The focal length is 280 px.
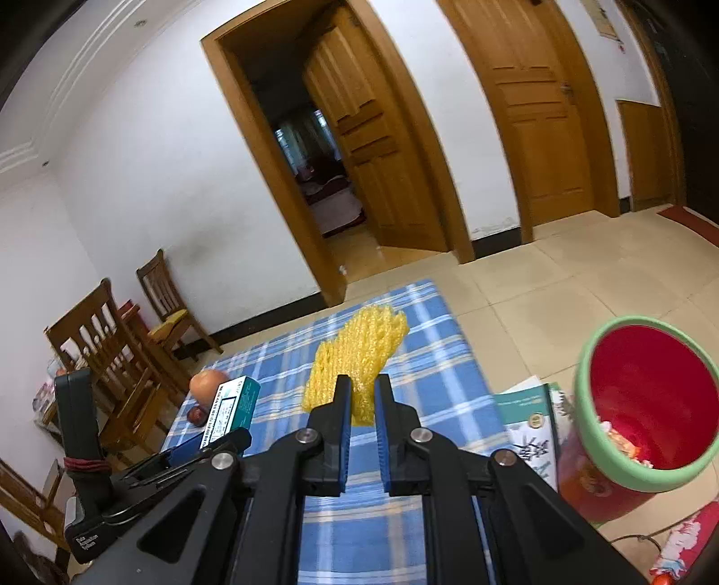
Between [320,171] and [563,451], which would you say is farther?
[320,171]

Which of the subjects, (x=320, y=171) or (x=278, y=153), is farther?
(x=320, y=171)

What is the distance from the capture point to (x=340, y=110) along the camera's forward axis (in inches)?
64.41

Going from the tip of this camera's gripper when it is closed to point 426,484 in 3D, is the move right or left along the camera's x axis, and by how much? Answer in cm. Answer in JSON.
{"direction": "right", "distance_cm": 1.7}

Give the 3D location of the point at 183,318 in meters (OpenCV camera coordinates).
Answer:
(-1.244, 0.038, 1.652)

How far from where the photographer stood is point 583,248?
120.0 cm

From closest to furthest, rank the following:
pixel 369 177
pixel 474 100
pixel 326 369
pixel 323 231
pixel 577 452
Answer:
pixel 326 369
pixel 577 452
pixel 474 100
pixel 369 177
pixel 323 231

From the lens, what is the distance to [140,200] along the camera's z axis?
4.488 feet

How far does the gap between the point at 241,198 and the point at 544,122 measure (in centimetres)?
203.4

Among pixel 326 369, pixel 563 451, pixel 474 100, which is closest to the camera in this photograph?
pixel 326 369

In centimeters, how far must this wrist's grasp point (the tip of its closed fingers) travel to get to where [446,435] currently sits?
15.6

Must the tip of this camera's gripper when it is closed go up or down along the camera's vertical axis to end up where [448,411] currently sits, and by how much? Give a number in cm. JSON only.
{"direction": "down", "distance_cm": 6.3}

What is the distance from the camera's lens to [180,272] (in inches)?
66.01

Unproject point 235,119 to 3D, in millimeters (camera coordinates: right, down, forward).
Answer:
(-701, -1090, 1152)

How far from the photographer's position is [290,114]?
3.04m

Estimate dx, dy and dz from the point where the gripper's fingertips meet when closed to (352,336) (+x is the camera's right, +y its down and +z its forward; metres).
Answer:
(-0.006, -0.023, 0.028)

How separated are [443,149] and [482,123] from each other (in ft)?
0.96

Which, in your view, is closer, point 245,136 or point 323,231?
point 245,136

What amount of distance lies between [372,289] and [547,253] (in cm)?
113.4

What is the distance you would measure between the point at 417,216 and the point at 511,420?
1.63m

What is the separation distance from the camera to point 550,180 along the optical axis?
55.78 inches

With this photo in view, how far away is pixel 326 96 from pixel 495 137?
129.7 centimetres

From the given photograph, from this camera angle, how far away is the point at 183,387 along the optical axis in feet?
4.25

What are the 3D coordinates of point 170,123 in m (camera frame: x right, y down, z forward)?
(-1.189, -1.191, 1.108)

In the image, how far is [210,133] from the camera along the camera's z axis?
118.8cm

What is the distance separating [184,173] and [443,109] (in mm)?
1561

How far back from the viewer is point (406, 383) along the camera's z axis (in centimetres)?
31.2
